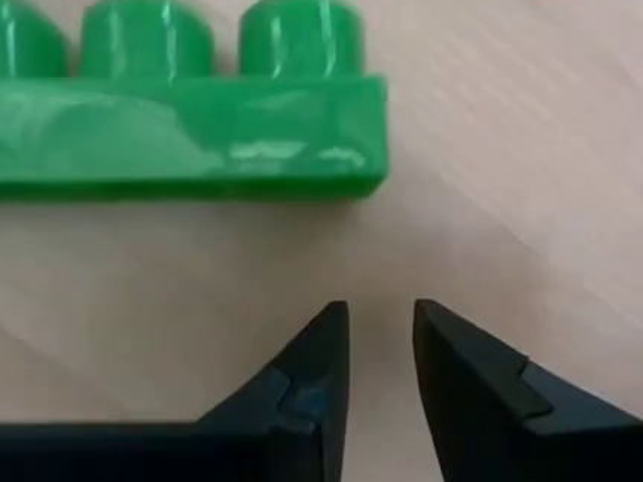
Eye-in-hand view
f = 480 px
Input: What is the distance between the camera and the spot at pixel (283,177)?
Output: 8.7 cm
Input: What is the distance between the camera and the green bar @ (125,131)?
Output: 8.4 cm
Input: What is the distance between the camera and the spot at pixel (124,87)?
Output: 8.4 cm
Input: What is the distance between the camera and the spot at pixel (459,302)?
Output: 12.3 cm
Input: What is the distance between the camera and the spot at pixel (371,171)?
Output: 8.7 cm
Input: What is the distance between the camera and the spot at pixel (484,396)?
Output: 6.7 cm
